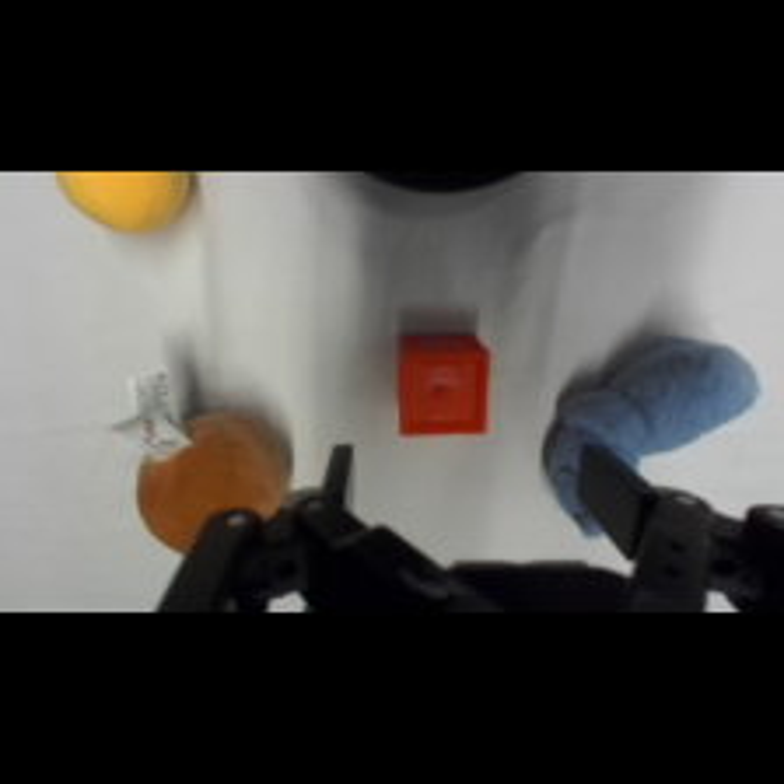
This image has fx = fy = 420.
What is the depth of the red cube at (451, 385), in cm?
27.0
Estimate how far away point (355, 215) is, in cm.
28.5
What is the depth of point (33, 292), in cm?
30.4
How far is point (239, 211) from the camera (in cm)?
28.5
